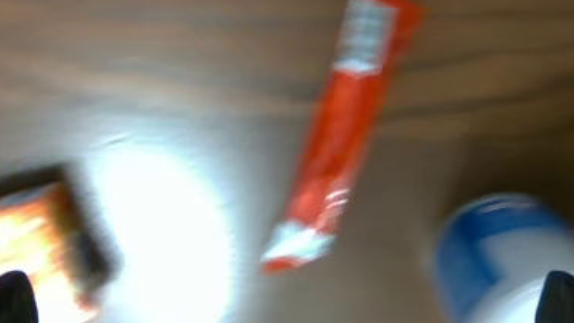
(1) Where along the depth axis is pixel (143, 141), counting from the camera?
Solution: 258 millimeters
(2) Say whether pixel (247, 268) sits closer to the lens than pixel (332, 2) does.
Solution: no
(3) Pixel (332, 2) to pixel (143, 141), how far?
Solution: 120 millimeters
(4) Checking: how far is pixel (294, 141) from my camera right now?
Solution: 258 millimeters
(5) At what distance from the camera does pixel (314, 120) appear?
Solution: 252 millimeters
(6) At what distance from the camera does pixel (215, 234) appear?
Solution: 279 millimeters
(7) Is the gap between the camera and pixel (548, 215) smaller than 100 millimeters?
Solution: no
